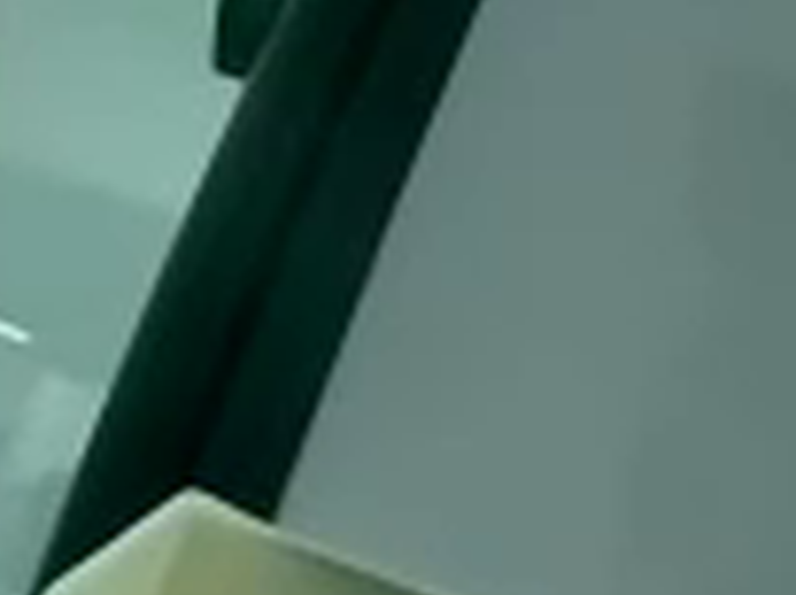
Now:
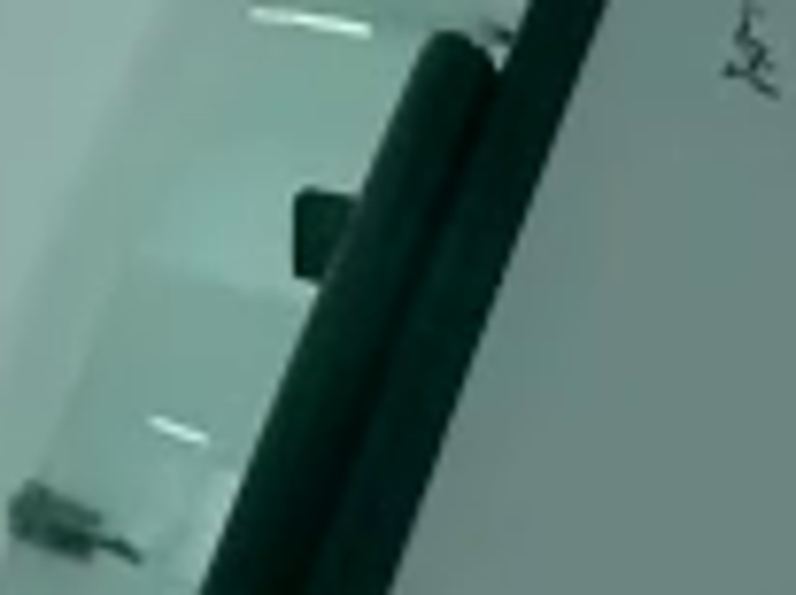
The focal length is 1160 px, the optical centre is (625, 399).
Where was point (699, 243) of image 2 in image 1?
[651, 60]
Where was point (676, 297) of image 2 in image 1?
[626, 112]
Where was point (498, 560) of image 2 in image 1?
[435, 368]
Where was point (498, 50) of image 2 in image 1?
out of view
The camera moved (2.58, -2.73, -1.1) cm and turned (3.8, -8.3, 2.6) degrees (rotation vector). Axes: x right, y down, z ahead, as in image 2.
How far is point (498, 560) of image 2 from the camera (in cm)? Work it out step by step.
Same point in image 1: (435, 368)
Lens distortion: small
Without the rotation = (435, 368) rotated by (-3.8, 8.3, -2.6) degrees = (605, 450)
Shift in y = 450 - 560 = -110 px
Pixels from centre = 450 - 399 = 51 px
Depth = (focal length * move down - pixels from centre * move ahead) / shift = (1160 * (-2.73) - 51 * (-1.1)) / (-110) = (-3166.8 - (-56.1)) / (-110) = -3110.7 / (-110) = 28.3 cm
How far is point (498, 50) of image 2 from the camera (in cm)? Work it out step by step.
Same point in image 1: out of view, so can't triangulate
Depth ≈ 31.7 cm
